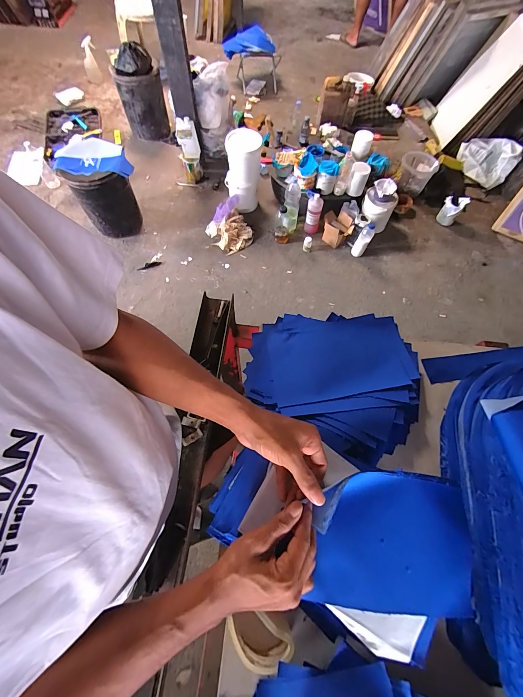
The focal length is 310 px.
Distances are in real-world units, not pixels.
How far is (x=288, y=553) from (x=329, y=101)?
8.623 ft

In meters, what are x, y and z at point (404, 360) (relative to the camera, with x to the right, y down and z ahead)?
(0.285, 0.024, 0.606)

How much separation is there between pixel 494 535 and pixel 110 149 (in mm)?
1951

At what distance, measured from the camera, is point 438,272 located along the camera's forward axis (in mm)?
1723

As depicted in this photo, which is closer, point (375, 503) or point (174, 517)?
point (375, 503)

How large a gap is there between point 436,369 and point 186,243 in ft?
4.877

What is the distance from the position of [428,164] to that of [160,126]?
5.804 ft

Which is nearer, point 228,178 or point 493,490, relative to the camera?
point 493,490

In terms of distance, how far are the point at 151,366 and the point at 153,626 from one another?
0.262 meters

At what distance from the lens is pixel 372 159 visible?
1746mm

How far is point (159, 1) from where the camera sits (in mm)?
1226

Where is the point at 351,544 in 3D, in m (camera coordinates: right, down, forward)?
(0.110, 0.239, 0.379)

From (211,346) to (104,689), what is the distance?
0.452 meters

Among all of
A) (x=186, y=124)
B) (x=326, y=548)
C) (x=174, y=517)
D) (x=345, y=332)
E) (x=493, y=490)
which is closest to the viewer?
(x=326, y=548)

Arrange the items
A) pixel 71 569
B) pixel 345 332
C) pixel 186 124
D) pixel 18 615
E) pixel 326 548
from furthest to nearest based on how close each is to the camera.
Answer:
1. pixel 186 124
2. pixel 345 332
3. pixel 326 548
4. pixel 71 569
5. pixel 18 615

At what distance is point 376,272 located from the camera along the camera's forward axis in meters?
1.717

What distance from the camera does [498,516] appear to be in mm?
421

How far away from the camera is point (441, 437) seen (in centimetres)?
56.0

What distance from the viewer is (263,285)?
1.629 metres

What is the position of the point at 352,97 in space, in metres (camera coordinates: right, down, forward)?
(0.647, -1.789, 2.119)

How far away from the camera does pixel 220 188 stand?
6.260ft

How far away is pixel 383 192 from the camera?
1675 mm

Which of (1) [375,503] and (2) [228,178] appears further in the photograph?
(2) [228,178]
